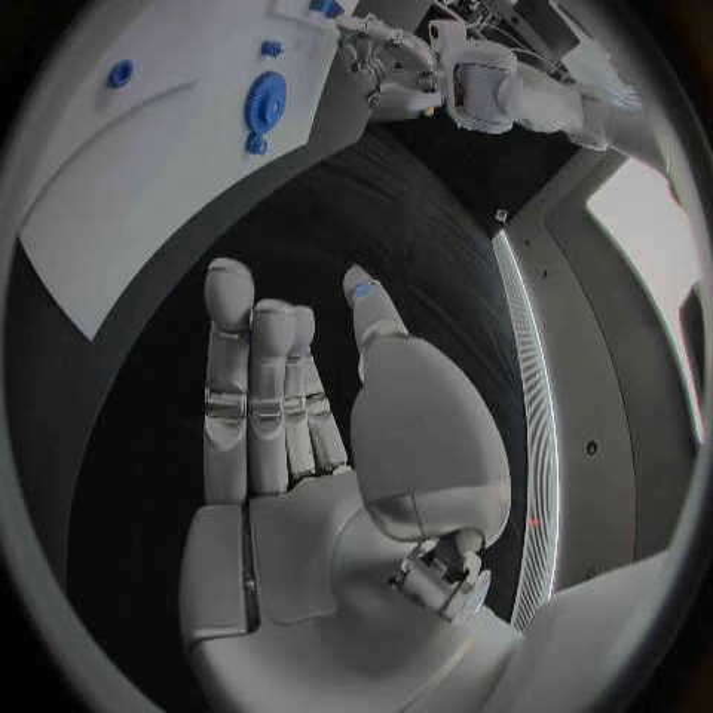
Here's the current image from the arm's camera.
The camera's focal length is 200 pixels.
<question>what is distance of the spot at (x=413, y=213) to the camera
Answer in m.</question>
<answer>1.35</answer>
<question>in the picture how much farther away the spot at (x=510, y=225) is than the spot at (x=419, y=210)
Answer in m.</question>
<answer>0.51</answer>
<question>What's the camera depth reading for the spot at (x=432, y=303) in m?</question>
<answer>1.12</answer>
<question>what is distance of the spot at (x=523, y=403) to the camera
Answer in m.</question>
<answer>1.31</answer>
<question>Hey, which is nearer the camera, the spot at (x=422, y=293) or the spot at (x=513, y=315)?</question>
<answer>spot at (x=422, y=293)</answer>
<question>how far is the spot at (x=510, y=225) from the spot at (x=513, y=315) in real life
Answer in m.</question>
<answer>1.16</answer>
